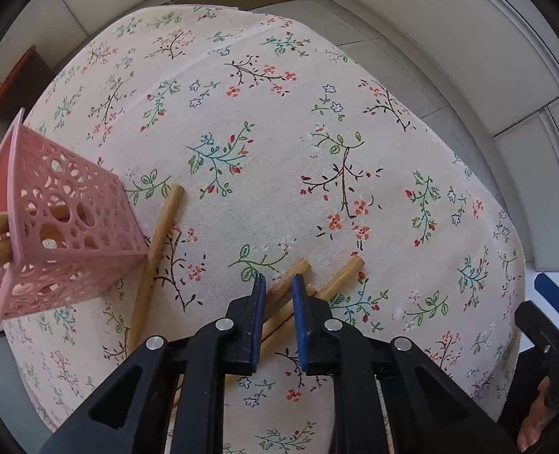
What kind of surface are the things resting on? A white floral-patterned cloth
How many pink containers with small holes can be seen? There is one pink container with small holes.
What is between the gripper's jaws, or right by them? Thin tan sticks
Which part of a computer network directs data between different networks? A router
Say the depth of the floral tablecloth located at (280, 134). 15.1cm
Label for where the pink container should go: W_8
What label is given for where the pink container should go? The label for where it should go is W_8.
